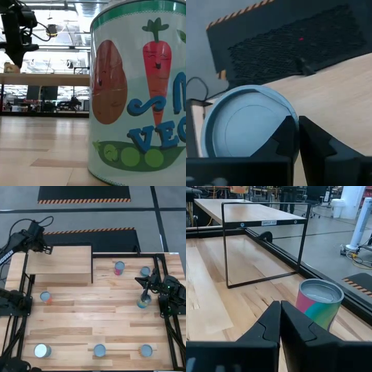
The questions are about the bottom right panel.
how far the surface at (265, 303) from the pink-teal can near (319, 302) Answer: 14.4 centimetres
Which is nearer in depth, the surface at (314, 323) or the pink-teal can near (319, 302)? Answer: the surface at (314, 323)
How long would a straight line from the surface at (232, 335) to the surface at (339, 205) be? Answer: 434.1 centimetres
What's the camera's distance to the surface at (265, 303)? Answer: 34.6 centimetres
Check whether the surface at (339, 205) lies at a greater depth than the surface at (313, 263). (Y/N) Answer: Y
Give an estimate of the distance between the surface at (313, 263) and the surface at (316, 255). Answer: 30.8 centimetres
